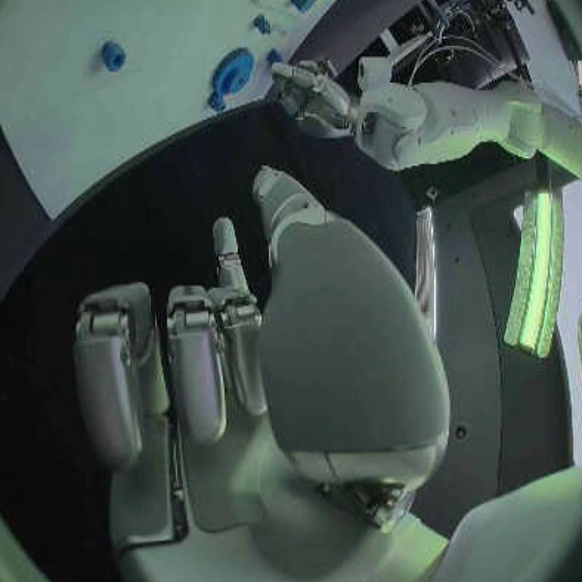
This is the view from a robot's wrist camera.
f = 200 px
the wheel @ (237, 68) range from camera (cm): 17.5
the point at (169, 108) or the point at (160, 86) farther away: point at (169, 108)
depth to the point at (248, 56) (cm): 17.1
